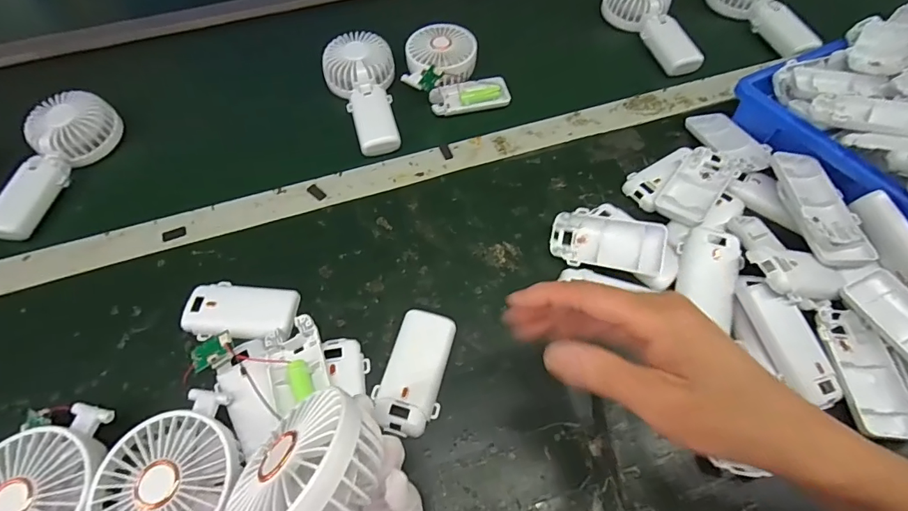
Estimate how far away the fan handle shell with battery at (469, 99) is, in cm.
55.3
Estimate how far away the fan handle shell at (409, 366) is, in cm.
35.5
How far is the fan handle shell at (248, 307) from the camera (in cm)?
38.3
